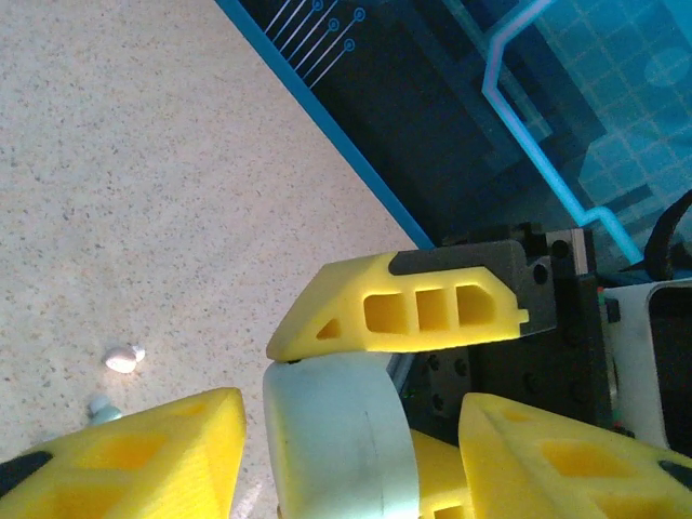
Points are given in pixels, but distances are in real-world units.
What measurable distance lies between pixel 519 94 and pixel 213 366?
51.3cm

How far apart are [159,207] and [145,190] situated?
0.019 m

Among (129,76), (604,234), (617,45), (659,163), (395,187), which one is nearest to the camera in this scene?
(129,76)

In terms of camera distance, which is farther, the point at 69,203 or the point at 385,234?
the point at 385,234

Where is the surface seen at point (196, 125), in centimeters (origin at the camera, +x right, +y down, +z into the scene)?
(-16.5, -14.7, 46.3)

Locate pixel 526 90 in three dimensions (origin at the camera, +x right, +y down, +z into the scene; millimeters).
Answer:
(242, -226, 561)

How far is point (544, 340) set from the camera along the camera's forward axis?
127 millimetres

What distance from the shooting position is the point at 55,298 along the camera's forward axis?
29.6cm

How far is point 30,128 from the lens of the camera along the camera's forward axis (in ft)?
1.109

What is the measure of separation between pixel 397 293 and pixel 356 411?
0.105 feet

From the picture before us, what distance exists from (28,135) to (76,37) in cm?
14.0

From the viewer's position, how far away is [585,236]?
0.424 feet

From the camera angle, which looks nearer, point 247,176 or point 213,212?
point 213,212

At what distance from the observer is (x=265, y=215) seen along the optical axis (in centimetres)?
47.4

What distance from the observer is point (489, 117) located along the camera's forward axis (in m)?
0.596

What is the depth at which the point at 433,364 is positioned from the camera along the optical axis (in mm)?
170

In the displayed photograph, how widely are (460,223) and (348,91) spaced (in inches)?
10.88

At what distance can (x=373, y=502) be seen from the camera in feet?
0.259

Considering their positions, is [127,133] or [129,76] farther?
[129,76]

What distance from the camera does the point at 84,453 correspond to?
0.216ft

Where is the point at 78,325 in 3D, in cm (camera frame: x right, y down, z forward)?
(-19.1, 4.8, 29.8)

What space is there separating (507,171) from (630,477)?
2.024 ft

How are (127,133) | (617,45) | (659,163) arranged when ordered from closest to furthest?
1. (127,133)
2. (617,45)
3. (659,163)
